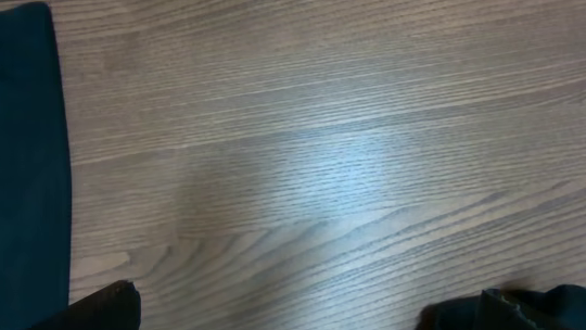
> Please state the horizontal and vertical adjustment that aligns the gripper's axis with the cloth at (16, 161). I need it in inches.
left by 10.5 in, down by 2.1 in
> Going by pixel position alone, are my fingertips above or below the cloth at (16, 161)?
below
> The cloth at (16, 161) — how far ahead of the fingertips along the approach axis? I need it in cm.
21.9 cm
